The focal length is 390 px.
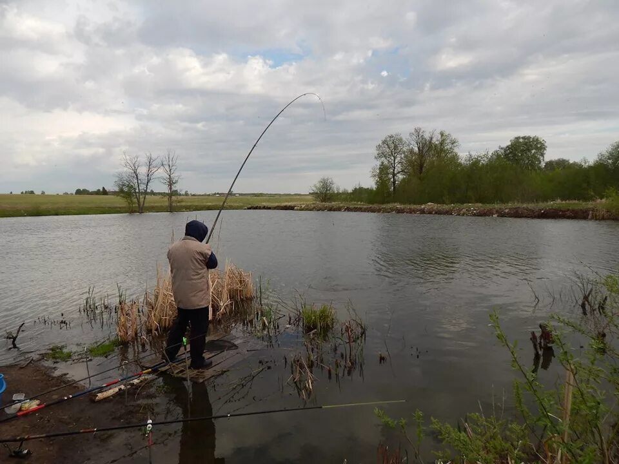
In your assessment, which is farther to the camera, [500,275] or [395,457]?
[500,275]

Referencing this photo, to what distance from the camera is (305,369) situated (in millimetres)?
6145

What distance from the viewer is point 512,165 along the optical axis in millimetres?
47062

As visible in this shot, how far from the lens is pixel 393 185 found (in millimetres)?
59000

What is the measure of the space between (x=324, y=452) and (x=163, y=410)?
2.23m

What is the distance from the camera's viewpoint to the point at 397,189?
5734 cm

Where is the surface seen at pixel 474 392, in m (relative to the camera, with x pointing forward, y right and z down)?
(5.82, 2.43, 2.37)

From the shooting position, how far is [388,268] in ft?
50.8

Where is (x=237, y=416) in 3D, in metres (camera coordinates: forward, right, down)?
(5.36, -0.98, 2.51)

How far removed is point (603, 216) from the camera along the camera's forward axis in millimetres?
29547

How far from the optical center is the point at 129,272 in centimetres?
1534

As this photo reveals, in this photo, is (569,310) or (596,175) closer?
(569,310)

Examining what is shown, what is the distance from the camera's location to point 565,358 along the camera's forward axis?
290 cm

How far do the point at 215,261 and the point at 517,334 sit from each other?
626 centimetres

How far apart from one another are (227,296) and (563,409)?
26.5 ft

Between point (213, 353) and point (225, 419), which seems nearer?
point (225, 419)

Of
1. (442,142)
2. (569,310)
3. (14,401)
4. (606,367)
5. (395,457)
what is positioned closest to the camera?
(395,457)

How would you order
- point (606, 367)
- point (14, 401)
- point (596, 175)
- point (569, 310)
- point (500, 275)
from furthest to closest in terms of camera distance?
point (596, 175)
point (500, 275)
point (569, 310)
point (606, 367)
point (14, 401)

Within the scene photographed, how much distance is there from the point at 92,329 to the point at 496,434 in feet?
27.6

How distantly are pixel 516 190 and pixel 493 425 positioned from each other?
152ft

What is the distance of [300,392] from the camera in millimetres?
5895

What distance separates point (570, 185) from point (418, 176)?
62.1 ft

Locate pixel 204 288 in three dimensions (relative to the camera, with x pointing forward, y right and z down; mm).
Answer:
(6020, -1597, 860)
